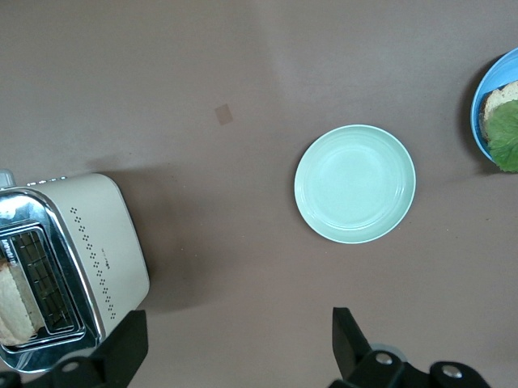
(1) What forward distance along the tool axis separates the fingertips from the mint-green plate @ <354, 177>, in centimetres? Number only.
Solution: 37.1
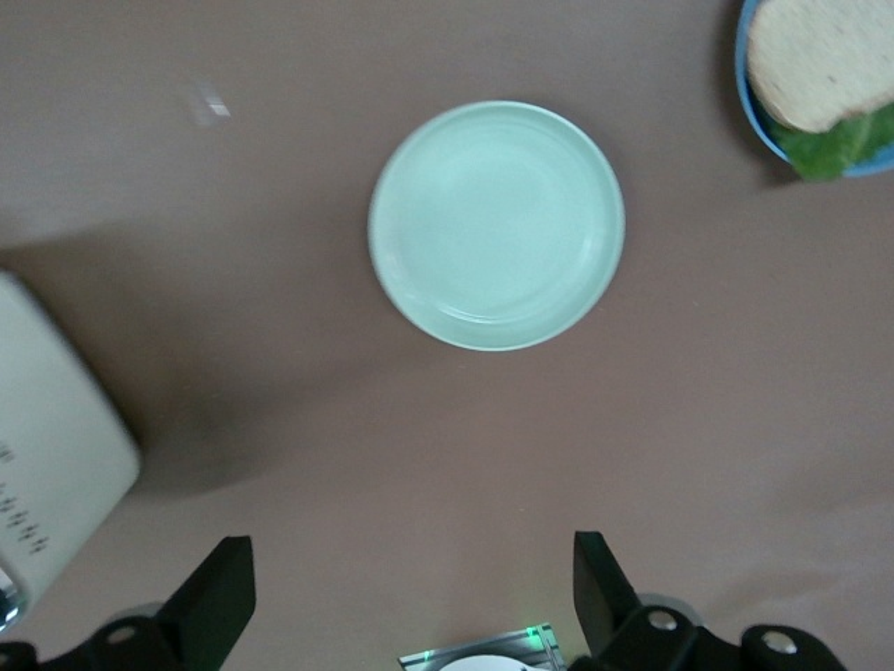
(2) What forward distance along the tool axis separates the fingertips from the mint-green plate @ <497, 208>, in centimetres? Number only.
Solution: 28.6
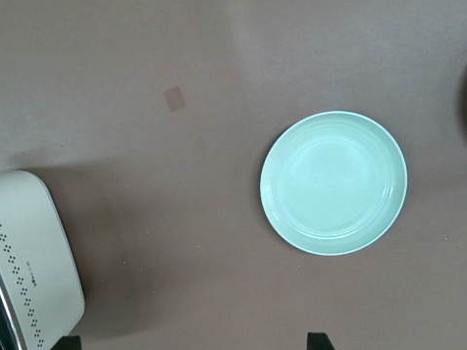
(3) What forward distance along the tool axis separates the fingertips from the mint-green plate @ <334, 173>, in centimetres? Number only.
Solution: 37.2
